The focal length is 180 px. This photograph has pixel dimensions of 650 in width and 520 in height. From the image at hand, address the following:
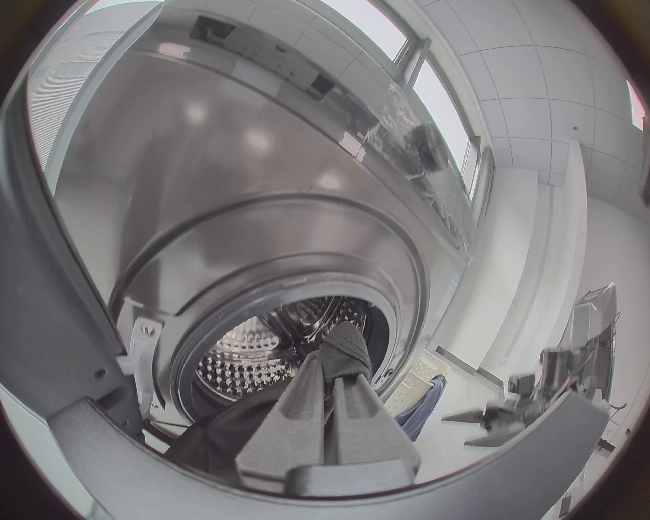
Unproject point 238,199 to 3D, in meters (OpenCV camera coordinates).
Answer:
(-0.055, -0.038, 0.102)

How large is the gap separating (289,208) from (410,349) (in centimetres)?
33.7

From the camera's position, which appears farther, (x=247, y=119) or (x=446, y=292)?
(x=446, y=292)

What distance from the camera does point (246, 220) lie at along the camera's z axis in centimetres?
11.3

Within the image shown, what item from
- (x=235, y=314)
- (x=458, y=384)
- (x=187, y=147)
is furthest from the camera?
(x=458, y=384)

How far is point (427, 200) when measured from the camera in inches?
7.15

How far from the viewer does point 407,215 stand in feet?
0.580

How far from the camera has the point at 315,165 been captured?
115 mm

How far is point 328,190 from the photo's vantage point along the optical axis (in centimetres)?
12.8

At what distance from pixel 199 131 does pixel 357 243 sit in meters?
0.153

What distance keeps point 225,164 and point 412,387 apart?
0.762 meters

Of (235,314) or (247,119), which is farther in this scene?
(235,314)

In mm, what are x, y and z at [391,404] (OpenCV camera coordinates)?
(254, 553, 524)

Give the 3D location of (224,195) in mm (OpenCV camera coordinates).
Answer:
(-62, -39, 96)

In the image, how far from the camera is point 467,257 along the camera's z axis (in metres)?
0.308

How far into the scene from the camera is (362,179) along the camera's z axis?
0.136 meters

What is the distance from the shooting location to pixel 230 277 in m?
0.122

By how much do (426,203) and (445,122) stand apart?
6.691 ft

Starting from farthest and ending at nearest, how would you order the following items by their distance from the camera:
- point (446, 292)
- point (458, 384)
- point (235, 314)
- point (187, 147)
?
point (458, 384), point (446, 292), point (235, 314), point (187, 147)

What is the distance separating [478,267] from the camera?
1741 mm

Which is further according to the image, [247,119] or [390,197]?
[390,197]

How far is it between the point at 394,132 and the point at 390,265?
14.1 cm

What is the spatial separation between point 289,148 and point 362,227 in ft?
0.305
